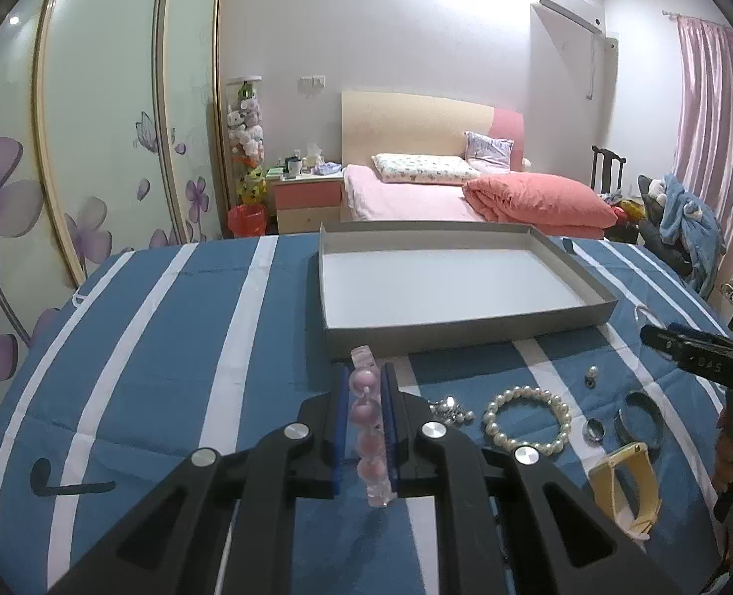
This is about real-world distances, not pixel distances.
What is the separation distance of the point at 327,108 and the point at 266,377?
2.117m

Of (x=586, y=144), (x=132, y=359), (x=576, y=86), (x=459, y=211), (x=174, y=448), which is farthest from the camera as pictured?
(x=586, y=144)

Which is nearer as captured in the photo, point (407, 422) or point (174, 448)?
point (407, 422)

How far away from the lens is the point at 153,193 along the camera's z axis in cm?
104.3

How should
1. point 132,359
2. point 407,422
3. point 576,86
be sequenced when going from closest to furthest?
point 407,422
point 132,359
point 576,86

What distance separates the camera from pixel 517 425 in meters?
0.187

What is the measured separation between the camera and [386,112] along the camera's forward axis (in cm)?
183.8

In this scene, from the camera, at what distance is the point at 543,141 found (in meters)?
2.092

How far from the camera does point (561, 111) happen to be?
1.927m

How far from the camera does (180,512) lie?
1.62 inches

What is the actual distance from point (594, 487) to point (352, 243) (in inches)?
14.51

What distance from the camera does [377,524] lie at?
13.5 cm

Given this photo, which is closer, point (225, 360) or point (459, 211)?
point (225, 360)

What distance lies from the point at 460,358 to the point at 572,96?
307.3cm

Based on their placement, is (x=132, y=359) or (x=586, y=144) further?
(x=586, y=144)

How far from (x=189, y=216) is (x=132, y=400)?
153.5 centimetres

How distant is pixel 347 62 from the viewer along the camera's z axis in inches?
64.27

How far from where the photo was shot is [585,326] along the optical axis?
10.66 inches

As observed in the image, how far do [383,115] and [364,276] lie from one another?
1.961 meters

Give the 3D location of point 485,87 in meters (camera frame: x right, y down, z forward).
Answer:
(0.922, -1.626, 1.814)

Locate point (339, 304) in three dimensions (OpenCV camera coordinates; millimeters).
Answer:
(-26, 7, 298)

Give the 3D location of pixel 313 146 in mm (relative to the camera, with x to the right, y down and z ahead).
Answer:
(-353, -1014, 1840)

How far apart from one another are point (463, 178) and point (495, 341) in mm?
1745
